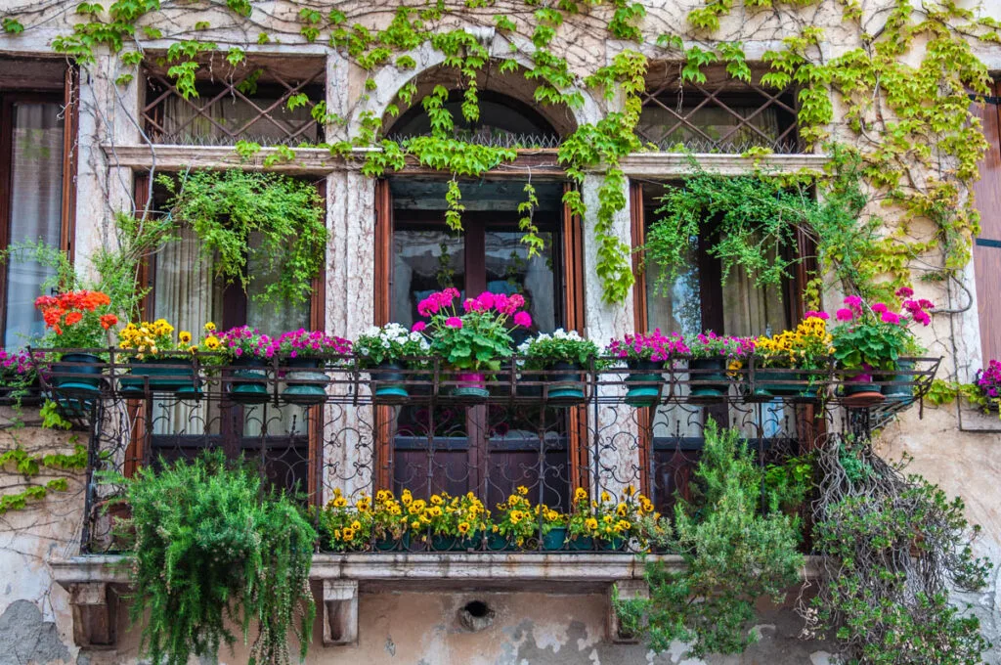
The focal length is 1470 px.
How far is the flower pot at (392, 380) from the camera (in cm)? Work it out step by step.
Edges: (390, 361), (390, 403)
Physical size ~ 23.9 cm
Size in pixels = 403 - 361 = 42 px
Depth = focal length * physical size / size in pixels = 1470 * 23.9 / 42 = 836.5 cm
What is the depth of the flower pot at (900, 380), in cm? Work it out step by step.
Edges: (900, 358), (900, 401)
Physical size ~ 25.4 cm
Size in pixels = 401 - 358 = 43 px
Depth = focal length * physical size / size in pixels = 1470 * 25.4 / 43 = 868.3 cm
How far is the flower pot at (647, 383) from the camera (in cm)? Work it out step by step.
Edges: (644, 360), (644, 407)
Physical size ~ 26.8 cm
Size in pixels = 407 - 360 = 47 px
Depth = focal length * physical size / size in pixels = 1470 * 26.8 / 47 = 838.2 cm
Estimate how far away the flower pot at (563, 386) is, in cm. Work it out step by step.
Edges: (565, 362), (565, 406)
Physical size ~ 25.3 cm
Size in pixels = 406 - 362 = 44 px
Depth = focal length * physical size / size in pixels = 1470 * 25.3 / 44 = 845.2 cm
